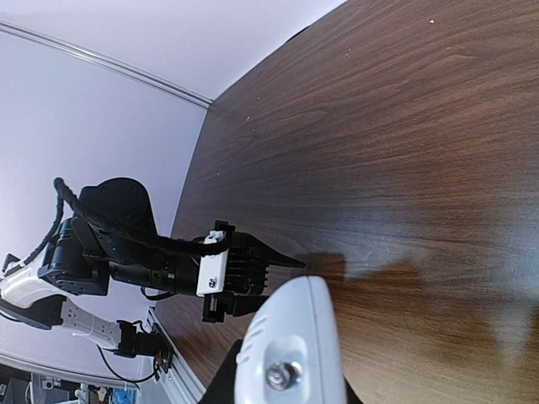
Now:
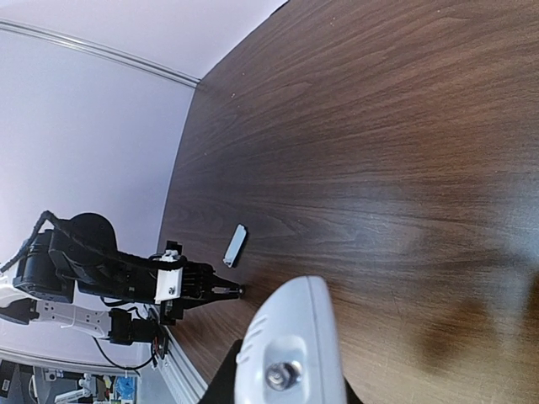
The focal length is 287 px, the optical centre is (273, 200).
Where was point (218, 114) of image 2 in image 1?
[232, 135]
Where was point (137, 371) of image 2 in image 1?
[137, 385]
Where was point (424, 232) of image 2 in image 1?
[432, 252]
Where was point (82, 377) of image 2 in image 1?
[78, 387]
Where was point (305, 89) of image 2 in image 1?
[321, 117]
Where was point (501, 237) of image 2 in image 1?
[501, 256]
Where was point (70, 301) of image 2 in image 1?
moved
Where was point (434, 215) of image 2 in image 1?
[441, 237]
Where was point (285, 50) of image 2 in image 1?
[300, 77]
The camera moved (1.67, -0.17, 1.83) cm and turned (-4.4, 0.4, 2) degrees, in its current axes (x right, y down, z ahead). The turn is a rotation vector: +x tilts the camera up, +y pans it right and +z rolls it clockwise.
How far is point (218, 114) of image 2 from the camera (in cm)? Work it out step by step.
Match in image 1: (232, 135)
Lens distortion: small
Without the rotation = (232, 135) rotated by (4.4, -0.4, -2) degrees = (226, 113)
Shift in x = 226 - 218 = 8 px, too small to triangulate
Estimated depth: about 60.5 cm
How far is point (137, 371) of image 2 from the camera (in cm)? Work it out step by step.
Match in image 1: (137, 385)
Lens distortion: too large to triangulate
Estimated depth: about 77.1 cm
